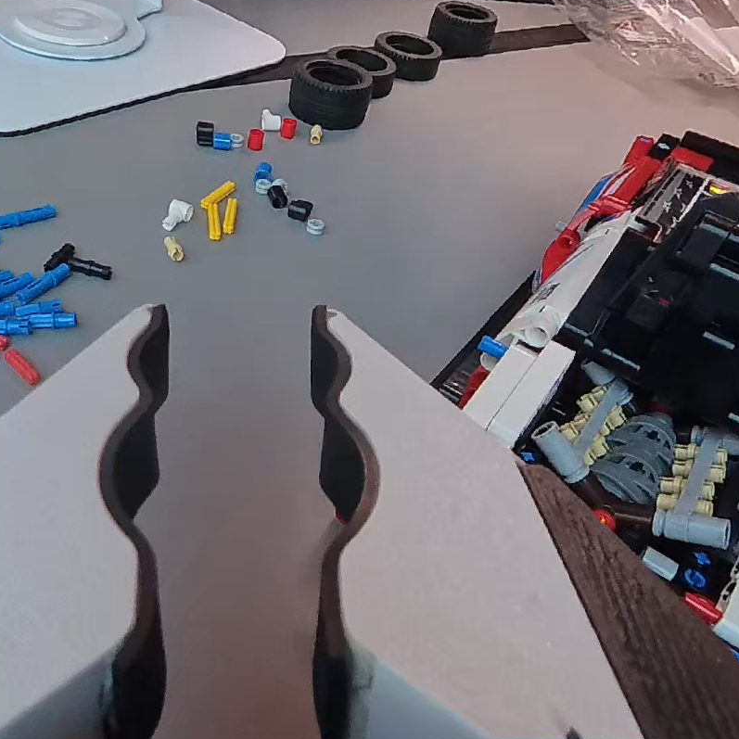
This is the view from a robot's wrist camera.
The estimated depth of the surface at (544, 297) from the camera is 0.249 m.
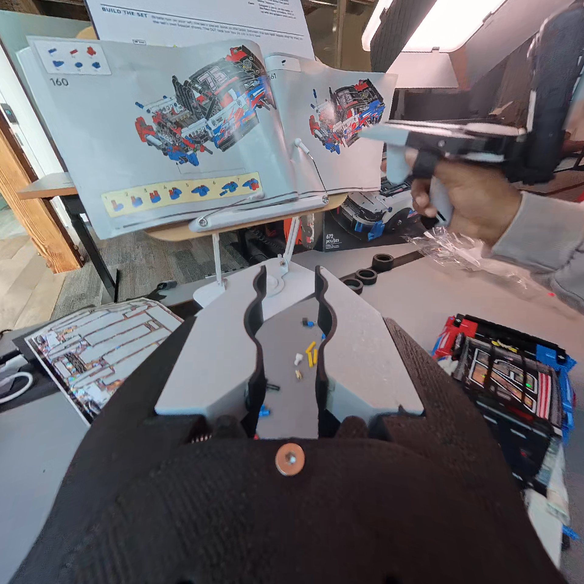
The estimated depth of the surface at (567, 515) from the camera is 0.159 m.
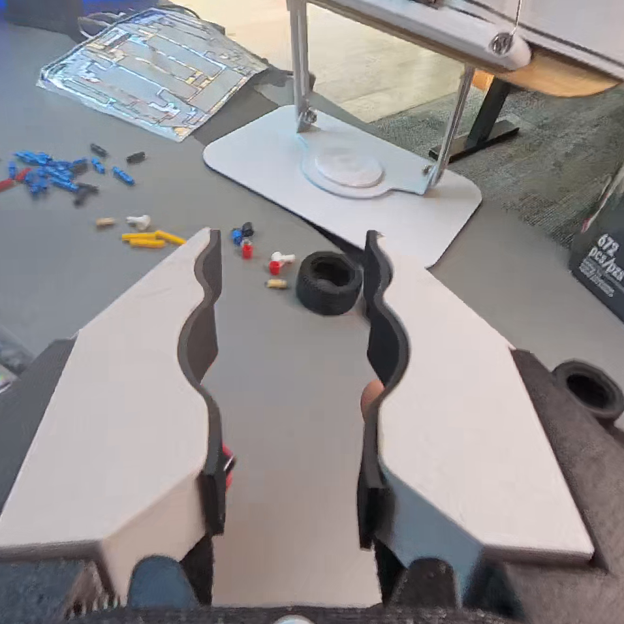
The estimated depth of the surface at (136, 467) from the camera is 0.072 m.
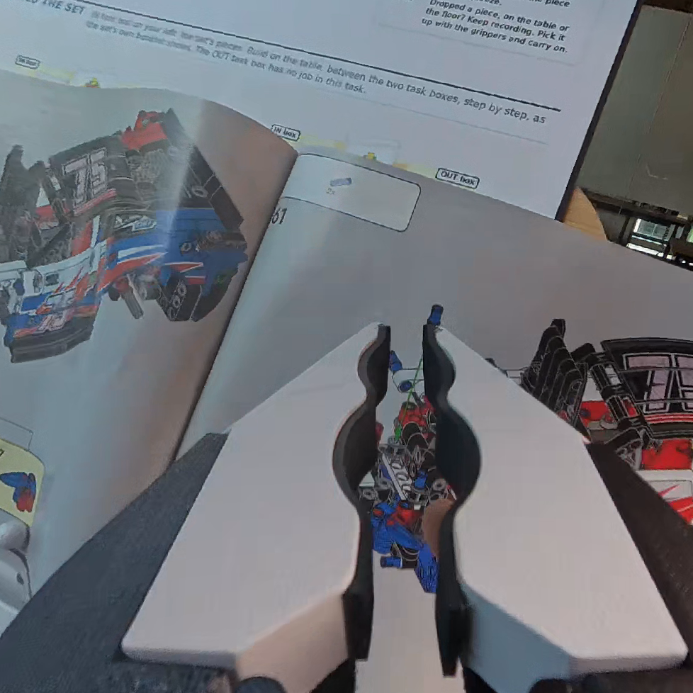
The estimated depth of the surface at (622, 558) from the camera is 0.069 m.
